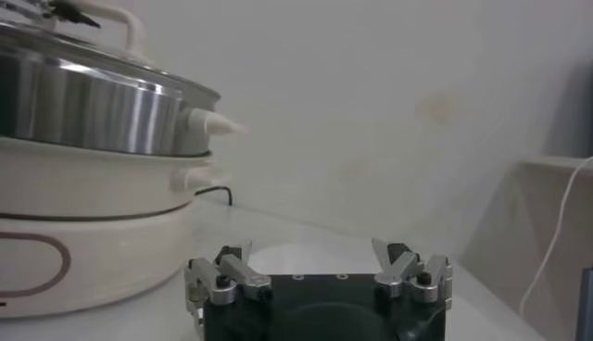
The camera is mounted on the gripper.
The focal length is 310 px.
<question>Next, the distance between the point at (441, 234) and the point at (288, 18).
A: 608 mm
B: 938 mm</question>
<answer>A</answer>
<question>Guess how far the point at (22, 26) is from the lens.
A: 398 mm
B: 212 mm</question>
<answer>B</answer>
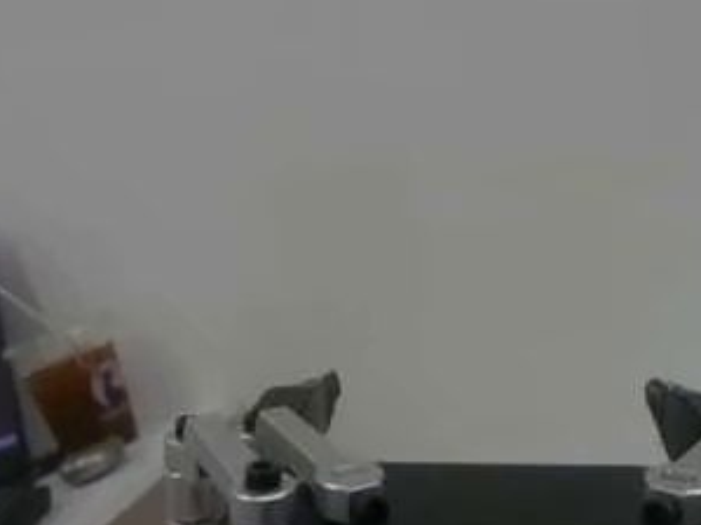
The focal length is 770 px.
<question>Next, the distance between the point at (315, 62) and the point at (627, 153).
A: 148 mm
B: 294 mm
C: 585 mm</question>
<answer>B</answer>
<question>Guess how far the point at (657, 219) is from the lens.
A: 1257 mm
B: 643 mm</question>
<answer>B</answer>
